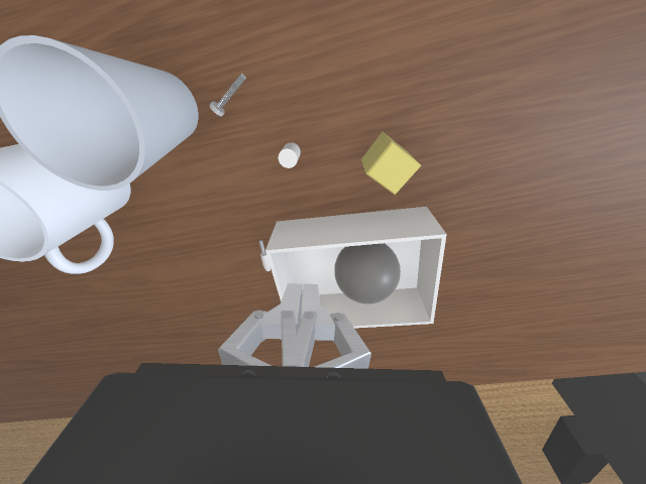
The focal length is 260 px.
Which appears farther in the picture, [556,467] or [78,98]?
[556,467]

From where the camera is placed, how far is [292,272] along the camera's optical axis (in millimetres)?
313

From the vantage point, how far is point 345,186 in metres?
0.26

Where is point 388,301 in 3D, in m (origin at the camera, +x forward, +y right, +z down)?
(0.306, 0.077, 0.071)

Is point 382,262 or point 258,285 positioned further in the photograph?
point 258,285

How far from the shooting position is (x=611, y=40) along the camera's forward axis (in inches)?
7.44

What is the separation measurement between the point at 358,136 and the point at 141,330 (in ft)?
1.35

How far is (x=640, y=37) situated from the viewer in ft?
0.61

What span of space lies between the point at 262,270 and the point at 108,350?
32.3cm

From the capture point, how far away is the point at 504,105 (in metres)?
0.21

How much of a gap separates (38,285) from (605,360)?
2.676 feet

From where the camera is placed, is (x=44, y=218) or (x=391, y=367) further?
(x=391, y=367)

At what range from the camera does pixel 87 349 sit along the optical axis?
0.42m

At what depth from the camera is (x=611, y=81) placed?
0.20 meters

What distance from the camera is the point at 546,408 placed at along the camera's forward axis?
166.2 centimetres

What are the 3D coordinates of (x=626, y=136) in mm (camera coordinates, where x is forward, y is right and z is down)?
(223, 262, -91)

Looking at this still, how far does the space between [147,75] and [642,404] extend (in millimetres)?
1730
